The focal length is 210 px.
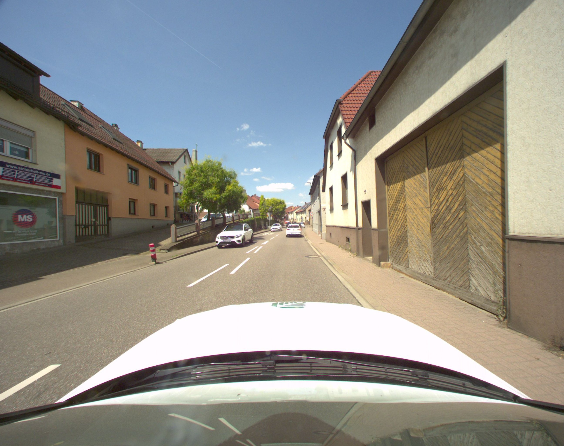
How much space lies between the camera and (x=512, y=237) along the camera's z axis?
2.64m

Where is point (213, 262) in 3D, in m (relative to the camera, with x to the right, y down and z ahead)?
(-2.95, 1.64, 8.57)

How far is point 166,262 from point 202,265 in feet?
7.97

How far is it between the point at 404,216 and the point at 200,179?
1577 centimetres

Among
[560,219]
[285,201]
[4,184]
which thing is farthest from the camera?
[285,201]

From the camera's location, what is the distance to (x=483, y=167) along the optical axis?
11.1 ft

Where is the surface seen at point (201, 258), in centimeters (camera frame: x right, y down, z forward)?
(-401, 173, 1001)

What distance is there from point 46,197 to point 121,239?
437 centimetres

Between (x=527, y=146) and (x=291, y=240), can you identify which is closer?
(x=527, y=146)

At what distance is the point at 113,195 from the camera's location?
49.3ft

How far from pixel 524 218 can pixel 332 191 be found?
1243cm

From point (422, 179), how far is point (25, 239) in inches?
619

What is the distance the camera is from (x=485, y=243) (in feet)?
11.0

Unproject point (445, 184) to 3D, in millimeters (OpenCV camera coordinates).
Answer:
(3182, -737, 4202)

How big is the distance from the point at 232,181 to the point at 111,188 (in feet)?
30.4

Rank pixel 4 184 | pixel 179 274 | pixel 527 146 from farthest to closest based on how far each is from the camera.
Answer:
pixel 4 184 > pixel 179 274 > pixel 527 146

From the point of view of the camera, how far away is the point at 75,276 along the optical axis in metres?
6.82

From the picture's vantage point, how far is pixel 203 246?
1476 centimetres

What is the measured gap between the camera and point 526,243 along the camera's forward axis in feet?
8.16

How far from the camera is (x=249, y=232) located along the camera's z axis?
1660cm

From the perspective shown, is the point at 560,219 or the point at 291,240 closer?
the point at 560,219

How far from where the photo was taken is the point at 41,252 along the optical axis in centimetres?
978

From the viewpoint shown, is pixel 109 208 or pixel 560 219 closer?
pixel 560 219
